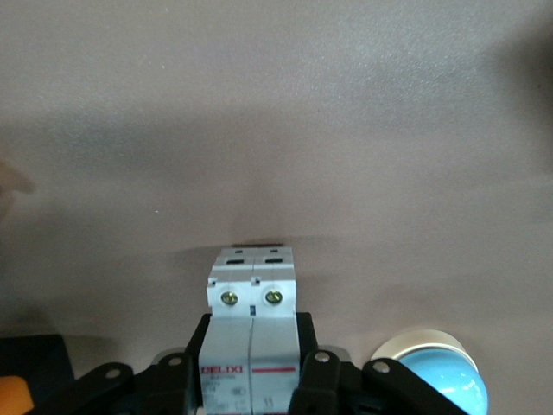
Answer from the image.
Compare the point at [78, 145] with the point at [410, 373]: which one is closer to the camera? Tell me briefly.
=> Looks like the point at [410, 373].
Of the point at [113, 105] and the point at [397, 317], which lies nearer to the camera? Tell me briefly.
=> The closer one is the point at [113, 105].
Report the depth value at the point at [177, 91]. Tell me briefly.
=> About 15.7 cm from the camera.
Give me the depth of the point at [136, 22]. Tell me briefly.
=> Approximately 14.8 cm.
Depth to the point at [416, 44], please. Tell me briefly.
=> 15.3 cm or so.
